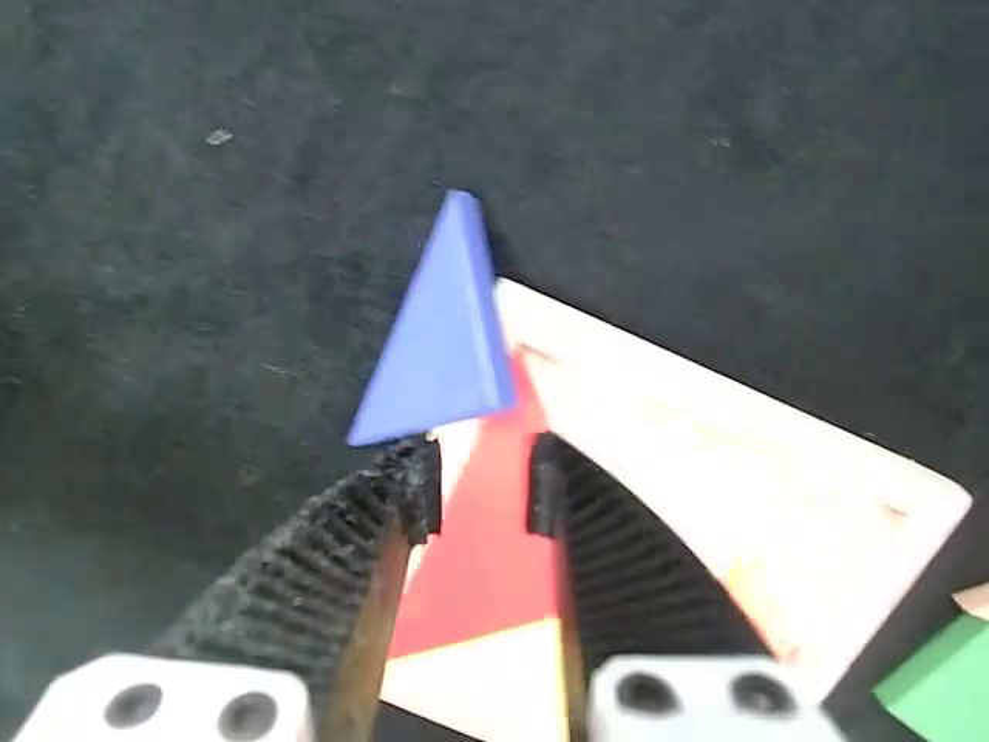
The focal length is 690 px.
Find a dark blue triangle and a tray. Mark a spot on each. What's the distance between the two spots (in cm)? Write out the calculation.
Dark blue triangle: at (441, 342), depth ≈ 15.2 cm
Tray: at (867, 481), depth ≈ 16.7 cm
Difference across the image ≈ 10.6 cm
Depth difference = 16.7 - 15.2 = 1.5 cm
Distance = sqrt(difference across the image^2 + depth difference^2) = sqrt(10.6^2 + 1.5^2) = 10.7 cm
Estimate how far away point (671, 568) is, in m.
0.097
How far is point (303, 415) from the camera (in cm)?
16.8
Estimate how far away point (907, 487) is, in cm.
16.7
